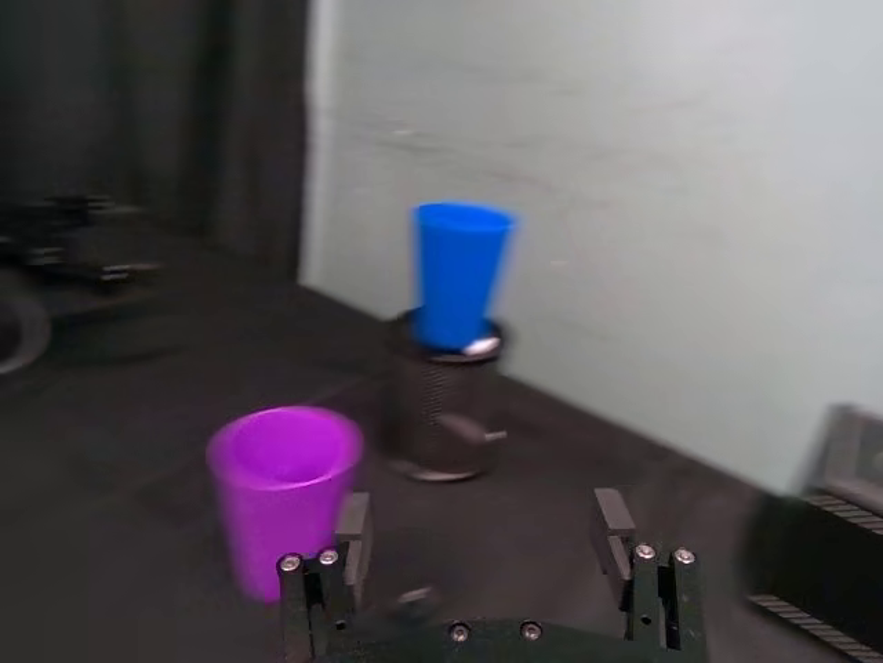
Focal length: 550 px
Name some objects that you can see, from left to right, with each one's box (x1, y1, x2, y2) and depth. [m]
1. purple plastic cup: [207, 406, 361, 602], 0.307 m
2. black mesh pen holder: [384, 312, 506, 481], 0.362 m
3. blue plastic cup: [414, 202, 515, 351], 0.313 m

